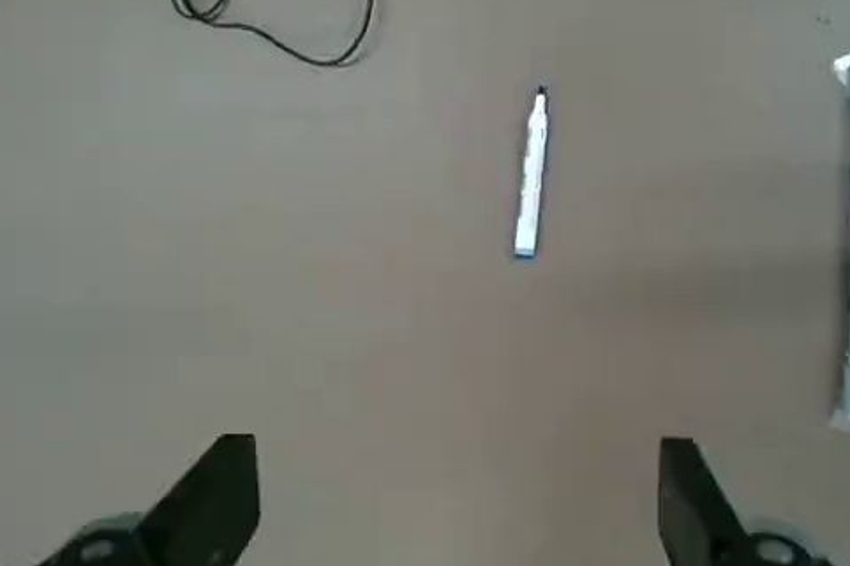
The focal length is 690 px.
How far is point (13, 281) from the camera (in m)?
0.586
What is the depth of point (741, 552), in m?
0.096
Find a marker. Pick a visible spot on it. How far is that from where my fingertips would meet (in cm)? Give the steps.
Where the fingertips would meet: pixel (462, 446), depth ≈ 15.6 cm
Marker: pixel (540, 113), depth ≈ 54.8 cm
Ahead = object depth - fingertip depth = 54.8 - 15.6 = 39.2 cm
Right of the fingertips ≈ 4.2 cm
Down from the fingertips ≈ -14.0 cm
Distance = sqrt(ahead^2 + right^2 + down^2) = sqrt(39.2^2 + 4.2^2 + (-14.0)^2) = 41.8 cm
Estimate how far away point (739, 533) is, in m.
0.103
